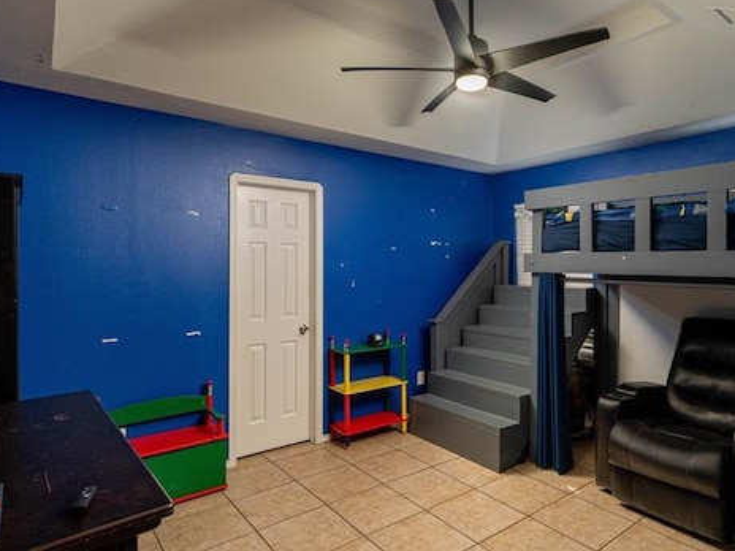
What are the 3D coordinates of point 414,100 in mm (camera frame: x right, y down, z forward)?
(395, -1432, 3773)

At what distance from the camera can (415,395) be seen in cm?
460

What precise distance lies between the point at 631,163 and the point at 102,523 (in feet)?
14.5

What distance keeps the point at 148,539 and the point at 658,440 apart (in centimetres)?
296

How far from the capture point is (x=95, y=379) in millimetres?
3294

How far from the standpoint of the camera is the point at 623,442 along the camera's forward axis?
278 cm

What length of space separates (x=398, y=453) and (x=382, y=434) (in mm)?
435

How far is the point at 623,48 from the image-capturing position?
9.90 ft

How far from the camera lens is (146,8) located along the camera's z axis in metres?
2.58

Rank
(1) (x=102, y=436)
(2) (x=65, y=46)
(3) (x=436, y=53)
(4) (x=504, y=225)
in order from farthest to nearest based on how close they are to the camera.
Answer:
(4) (x=504, y=225)
(3) (x=436, y=53)
(2) (x=65, y=46)
(1) (x=102, y=436)

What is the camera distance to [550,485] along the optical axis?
3.20 m

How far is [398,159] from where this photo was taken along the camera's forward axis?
4560mm

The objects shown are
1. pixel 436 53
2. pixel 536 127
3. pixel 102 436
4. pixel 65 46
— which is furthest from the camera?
pixel 536 127

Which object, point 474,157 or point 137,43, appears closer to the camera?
point 137,43

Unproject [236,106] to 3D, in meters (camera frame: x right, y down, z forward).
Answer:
(-0.87, -1.16, 3.30)

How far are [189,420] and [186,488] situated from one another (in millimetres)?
494

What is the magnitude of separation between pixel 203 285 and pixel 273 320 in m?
0.64

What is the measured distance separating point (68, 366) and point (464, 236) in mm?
3605

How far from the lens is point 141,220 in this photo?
3.41 meters

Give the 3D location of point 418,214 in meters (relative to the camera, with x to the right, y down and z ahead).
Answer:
(0.54, -0.62, 4.71)

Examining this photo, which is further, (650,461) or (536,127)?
(536,127)

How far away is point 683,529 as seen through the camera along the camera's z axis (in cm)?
259

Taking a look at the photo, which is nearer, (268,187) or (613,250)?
(613,250)
